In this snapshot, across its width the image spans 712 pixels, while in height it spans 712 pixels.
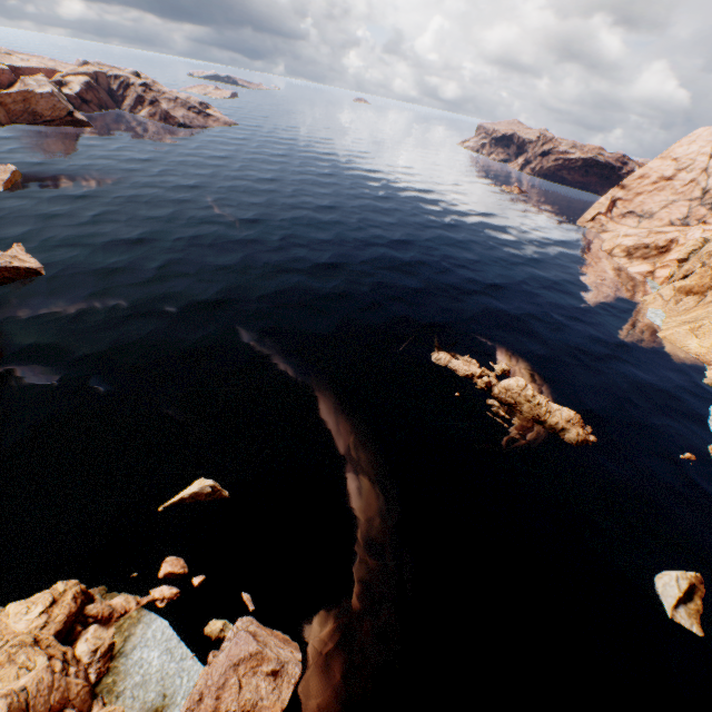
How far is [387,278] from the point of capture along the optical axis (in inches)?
2170

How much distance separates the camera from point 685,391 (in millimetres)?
44500

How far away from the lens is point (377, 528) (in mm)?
24844

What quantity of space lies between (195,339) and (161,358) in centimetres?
395

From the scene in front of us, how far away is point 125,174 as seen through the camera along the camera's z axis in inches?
2844

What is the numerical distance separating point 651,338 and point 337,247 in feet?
167

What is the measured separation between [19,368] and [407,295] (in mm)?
43372

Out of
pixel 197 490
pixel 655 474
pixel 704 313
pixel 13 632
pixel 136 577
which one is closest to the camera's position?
pixel 13 632

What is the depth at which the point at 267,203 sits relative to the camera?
239ft

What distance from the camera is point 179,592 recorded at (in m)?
20.1

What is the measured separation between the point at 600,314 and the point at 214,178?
81445 mm

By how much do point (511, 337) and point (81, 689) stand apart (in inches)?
1922

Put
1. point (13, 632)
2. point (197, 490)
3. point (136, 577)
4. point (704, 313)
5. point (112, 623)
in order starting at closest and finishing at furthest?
point (13, 632)
point (112, 623)
point (136, 577)
point (197, 490)
point (704, 313)

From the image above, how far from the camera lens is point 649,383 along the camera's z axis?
146 ft

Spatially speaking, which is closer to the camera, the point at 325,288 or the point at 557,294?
the point at 325,288

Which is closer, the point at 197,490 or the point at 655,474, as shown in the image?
the point at 197,490

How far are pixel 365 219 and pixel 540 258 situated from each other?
122ft

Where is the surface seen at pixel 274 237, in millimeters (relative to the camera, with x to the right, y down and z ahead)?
(-13803, -20000, 60094)

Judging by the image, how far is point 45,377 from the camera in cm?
3016

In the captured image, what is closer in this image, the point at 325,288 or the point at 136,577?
the point at 136,577

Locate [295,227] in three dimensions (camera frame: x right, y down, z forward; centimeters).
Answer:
(-1108, -2348, 6506)

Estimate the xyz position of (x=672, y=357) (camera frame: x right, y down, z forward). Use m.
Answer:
(44.90, 0.24, 50.50)

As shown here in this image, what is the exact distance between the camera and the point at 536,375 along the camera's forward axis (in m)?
41.9
